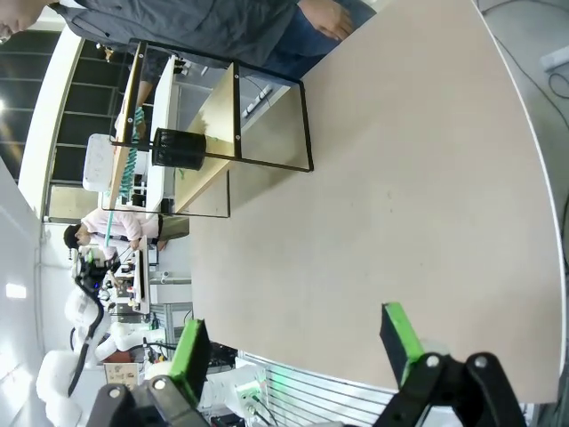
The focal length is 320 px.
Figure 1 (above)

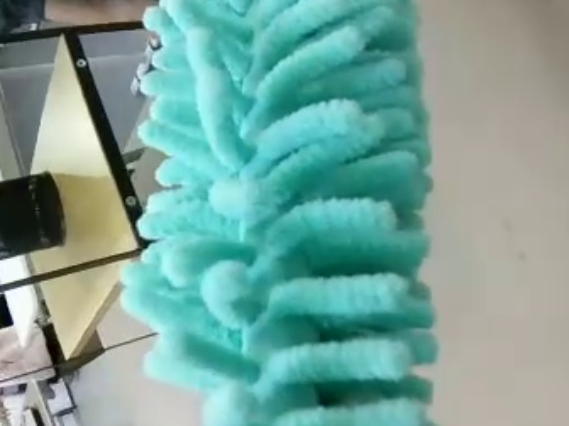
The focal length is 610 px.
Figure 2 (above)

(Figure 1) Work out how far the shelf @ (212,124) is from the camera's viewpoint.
About 0.62 m.
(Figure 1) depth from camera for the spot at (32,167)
About 4.37 m.
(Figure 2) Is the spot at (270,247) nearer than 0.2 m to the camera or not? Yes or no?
Yes.
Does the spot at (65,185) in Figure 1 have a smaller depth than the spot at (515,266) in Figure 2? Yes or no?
No.
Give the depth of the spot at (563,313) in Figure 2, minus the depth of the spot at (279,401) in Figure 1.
-0.57 m.
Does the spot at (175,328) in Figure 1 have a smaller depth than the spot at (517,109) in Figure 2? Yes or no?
No.
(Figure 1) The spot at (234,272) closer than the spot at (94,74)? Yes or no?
Yes.
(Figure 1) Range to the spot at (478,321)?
About 0.32 m.
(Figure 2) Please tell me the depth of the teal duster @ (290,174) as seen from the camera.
About 0.10 m.
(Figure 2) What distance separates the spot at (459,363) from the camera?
About 0.42 m.
